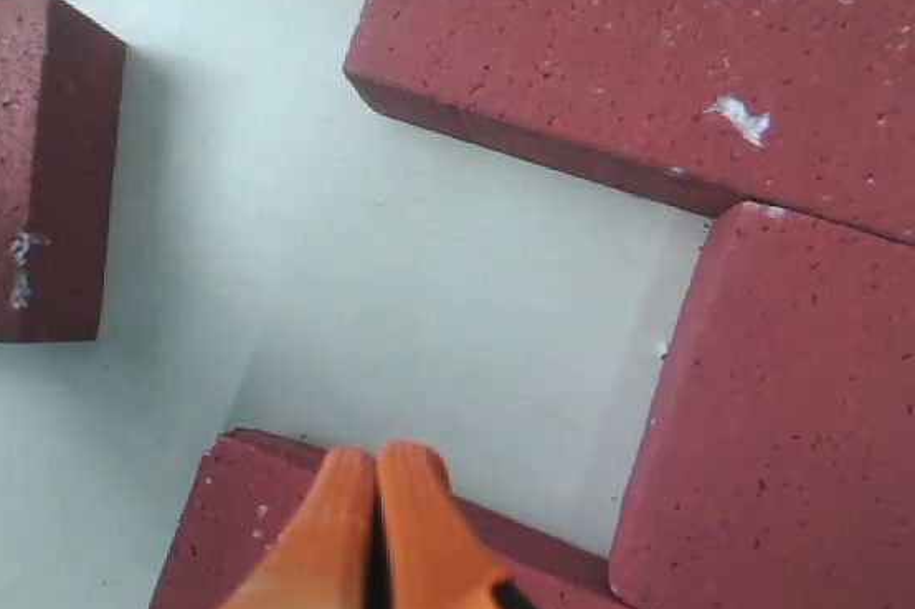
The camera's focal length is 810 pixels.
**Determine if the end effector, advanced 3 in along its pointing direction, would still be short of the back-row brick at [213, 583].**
Yes.

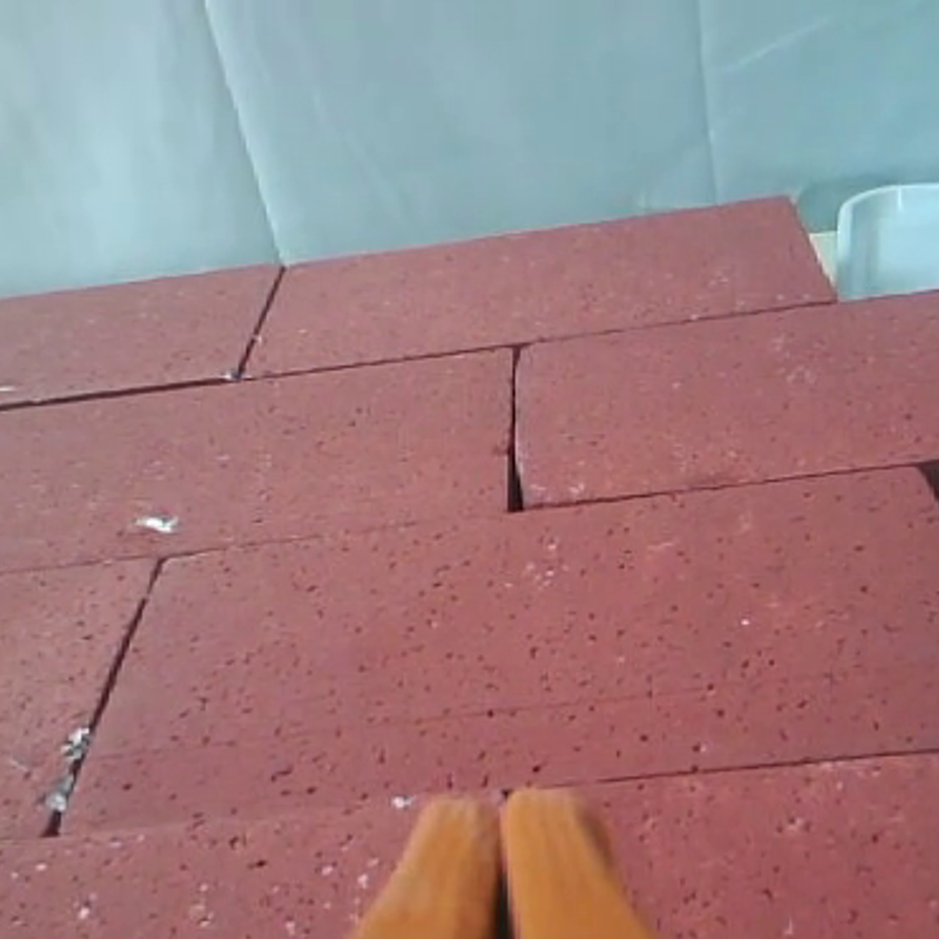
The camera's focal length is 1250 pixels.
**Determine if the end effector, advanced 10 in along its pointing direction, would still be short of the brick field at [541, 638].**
No.

